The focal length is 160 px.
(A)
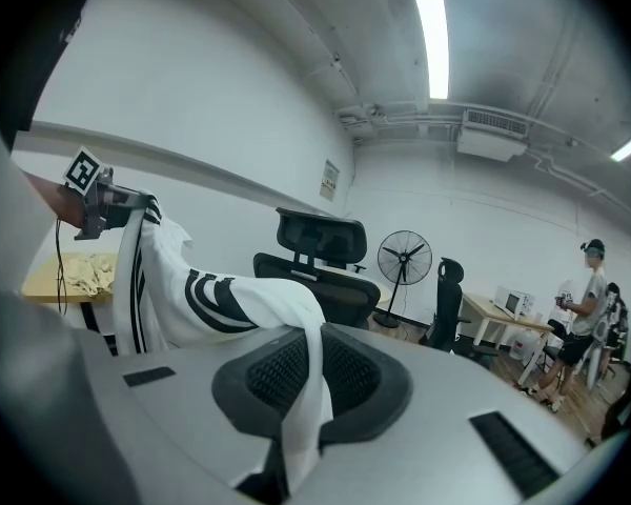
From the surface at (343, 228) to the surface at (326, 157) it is 2.11 m.
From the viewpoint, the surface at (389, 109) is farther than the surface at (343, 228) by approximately 1.31 m.
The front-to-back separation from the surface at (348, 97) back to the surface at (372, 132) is 0.61 m.
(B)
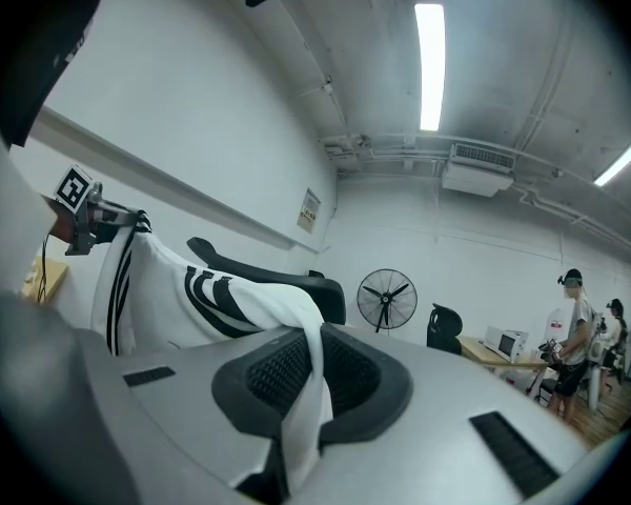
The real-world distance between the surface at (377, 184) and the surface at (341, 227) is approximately 1.04 m.
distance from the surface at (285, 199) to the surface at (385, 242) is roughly 1.67 m
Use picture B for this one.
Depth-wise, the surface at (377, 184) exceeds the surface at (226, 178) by 1.52 m.
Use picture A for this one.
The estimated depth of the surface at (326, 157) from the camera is 2.12 m.
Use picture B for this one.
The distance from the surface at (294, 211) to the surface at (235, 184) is 0.90 m.
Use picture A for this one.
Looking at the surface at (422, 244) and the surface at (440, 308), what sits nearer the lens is the surface at (440, 308).
